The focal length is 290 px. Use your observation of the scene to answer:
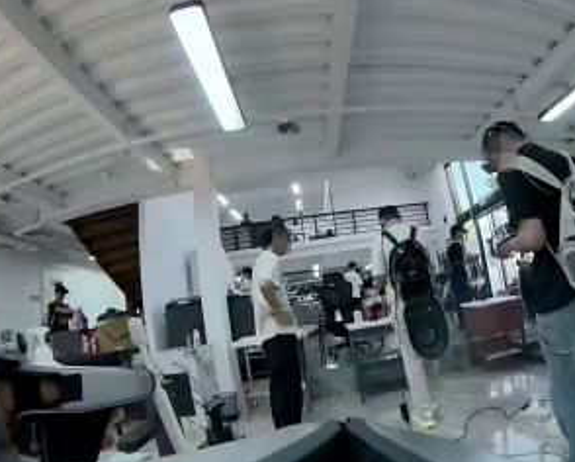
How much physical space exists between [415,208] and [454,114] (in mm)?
2381

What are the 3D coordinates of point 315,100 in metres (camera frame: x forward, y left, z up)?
(2.732, -0.235, 1.233)

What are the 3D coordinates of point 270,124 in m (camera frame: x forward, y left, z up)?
(3.070, 0.190, 1.102)

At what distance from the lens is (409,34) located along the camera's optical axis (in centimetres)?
193.3

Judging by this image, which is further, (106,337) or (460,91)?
(106,337)

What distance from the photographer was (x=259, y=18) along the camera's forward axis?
1830mm

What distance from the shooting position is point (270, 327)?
1.861 metres

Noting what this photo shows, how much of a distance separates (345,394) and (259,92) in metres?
3.066

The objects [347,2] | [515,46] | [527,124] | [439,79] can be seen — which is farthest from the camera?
[527,124]

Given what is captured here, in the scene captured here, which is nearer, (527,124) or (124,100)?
(124,100)

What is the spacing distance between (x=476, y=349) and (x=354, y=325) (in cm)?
150.4

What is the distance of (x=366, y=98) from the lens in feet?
8.940

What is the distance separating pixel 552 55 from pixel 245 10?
8.153 feet

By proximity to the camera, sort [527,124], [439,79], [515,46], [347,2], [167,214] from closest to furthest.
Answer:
1. [347,2]
2. [515,46]
3. [439,79]
4. [527,124]
5. [167,214]

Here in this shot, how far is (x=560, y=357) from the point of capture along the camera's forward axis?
749mm

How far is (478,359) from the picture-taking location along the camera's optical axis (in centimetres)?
268.5

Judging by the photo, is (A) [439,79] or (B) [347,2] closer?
(B) [347,2]

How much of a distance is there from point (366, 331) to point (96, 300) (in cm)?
470.0

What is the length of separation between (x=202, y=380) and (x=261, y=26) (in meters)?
2.963

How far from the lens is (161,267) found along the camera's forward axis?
3868 millimetres

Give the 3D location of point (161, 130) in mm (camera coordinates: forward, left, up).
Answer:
(2903, 1257, 1001)

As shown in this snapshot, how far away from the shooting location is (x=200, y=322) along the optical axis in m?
3.261

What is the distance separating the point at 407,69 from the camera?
7.586 feet
